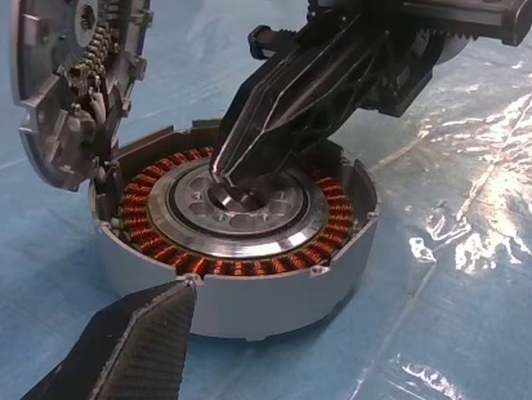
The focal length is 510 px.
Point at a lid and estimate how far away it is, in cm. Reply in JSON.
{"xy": [81, 16], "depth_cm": 13.0}
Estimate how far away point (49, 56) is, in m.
0.112
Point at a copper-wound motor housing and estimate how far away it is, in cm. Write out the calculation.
Pixel: (273, 269)
Edge pixels: (92, 211), (367, 254)
Apparent size = sqrt((367 - 92)**2 + (254 - 211)**2) = 278 px
Actual size ~ 8.5 cm
Distance = focal length * actual size / apparent size = 510 * 8.5 / 278 = 15.6 cm
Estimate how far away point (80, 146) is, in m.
0.142
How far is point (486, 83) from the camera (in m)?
0.379
